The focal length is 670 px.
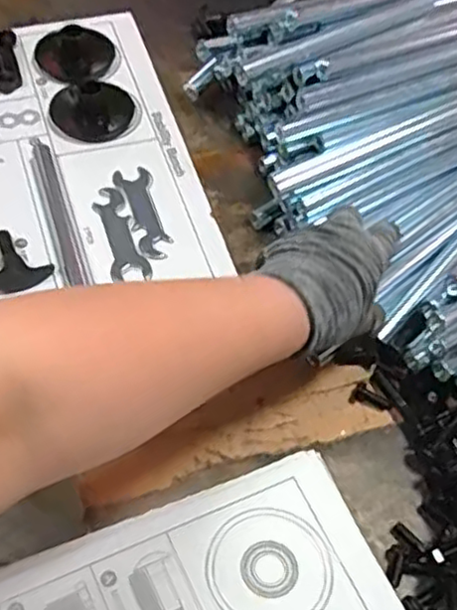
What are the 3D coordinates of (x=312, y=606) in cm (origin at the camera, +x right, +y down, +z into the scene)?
(4.8, 17.4, 36.8)

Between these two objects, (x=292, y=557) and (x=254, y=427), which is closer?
(x=292, y=557)

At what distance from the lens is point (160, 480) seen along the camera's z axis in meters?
0.42

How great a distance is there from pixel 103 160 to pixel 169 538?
331 mm

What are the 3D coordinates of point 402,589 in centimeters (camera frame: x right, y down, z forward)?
(10.4, 17.2, 39.2)

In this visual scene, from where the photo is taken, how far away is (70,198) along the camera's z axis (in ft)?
1.79

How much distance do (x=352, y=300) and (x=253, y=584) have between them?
0.581 feet

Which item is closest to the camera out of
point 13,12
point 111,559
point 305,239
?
point 111,559

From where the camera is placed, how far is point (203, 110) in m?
0.63

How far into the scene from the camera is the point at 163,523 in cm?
38.7

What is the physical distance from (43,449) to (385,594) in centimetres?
23.2

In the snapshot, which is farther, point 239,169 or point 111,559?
point 239,169

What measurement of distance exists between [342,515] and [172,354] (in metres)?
0.17

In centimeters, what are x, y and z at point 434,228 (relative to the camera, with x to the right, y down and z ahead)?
(15.1, -5.2, 53.3)

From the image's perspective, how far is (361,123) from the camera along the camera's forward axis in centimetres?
55.3

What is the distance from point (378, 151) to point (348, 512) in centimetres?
27.9

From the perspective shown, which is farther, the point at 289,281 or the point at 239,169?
the point at 239,169

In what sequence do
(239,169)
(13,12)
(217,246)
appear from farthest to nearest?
(13,12), (239,169), (217,246)

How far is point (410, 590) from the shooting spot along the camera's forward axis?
0.39m

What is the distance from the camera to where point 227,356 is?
1.131ft

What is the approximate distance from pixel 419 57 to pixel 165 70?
0.736 feet

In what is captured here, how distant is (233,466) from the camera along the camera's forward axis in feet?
1.41

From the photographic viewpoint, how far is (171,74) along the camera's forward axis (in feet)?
2.15
